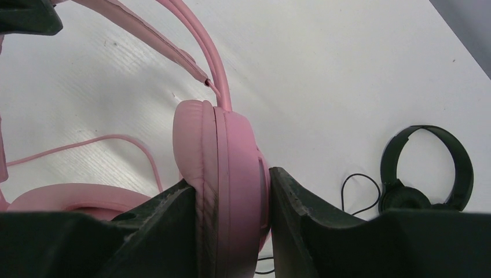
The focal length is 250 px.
Which direction, right or left, should a viewer glance to move from the black headphones at 401,197 over to the pink headphones at 220,161 in this picture?
Answer:
left
Suppose the black headphones at 401,197 was accidentally set down in the pink headphones at 220,161's spot. To return it, should it go right or left in this view?
Answer:
right
